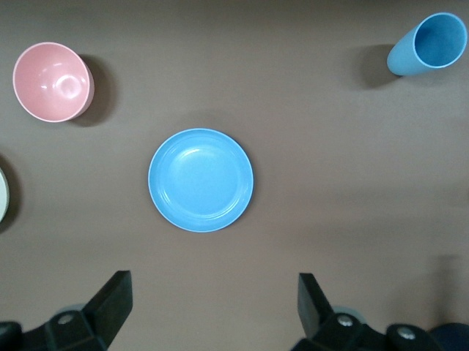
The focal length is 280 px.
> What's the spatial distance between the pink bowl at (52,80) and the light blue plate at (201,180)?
33.6 centimeters
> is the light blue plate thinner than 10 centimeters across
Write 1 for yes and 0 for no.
0
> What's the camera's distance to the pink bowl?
52.8 centimeters
